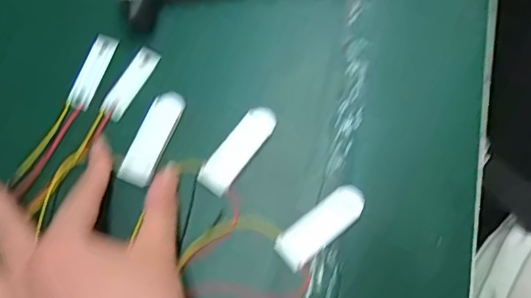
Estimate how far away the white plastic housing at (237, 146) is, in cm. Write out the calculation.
Opposite edges: (269, 108), (207, 188)
True size ≈ 6.4 cm
Apparent size = sqrt((269 - 207)^2 + (188 - 108)^2) = 101 px
Focal length ≈ 490 px
Depth = focal length * true size / apparent size = 490 * 6.4 / 101 = 31.0 cm
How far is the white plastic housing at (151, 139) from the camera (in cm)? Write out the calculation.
Opposite edges: (174, 92), (130, 183)
True size ≈ 6.7 cm
Apparent size = sqrt((174 - 130)^2 + (183 - 92)^2) = 101 px
Depth = focal length * true size / apparent size = 490 * 6.7 / 101 = 32.5 cm
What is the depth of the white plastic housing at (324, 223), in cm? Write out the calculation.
Opposite edges: (282, 259), (361, 191)
True size ≈ 6.4 cm
Apparent size = sqrt((361 - 282)^2 + (259 - 191)^2) = 104 px
Depth = focal length * true size / apparent size = 490 * 6.4 / 104 = 30.2 cm
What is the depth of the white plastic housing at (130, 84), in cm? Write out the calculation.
Opposite edges: (150, 48), (105, 113)
True size ≈ 5.5 cm
Apparent size = sqrt((150 - 105)^2 + (113 - 48)^2) = 79 px
Depth = focal length * true size / apparent size = 490 * 5.5 / 79 = 34.1 cm
